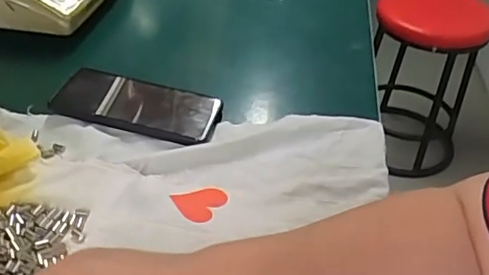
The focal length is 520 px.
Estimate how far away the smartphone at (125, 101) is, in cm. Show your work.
Edges: (60, 88), (216, 124)
Physical span across the line of sight ≈ 16.2 cm
Apparent span = √((216 − 60)² + (124 − 88)²) = 160 px
Depth = focal length × physical span / apparent span = 520 × 16.2 / 160 = 52.6 cm
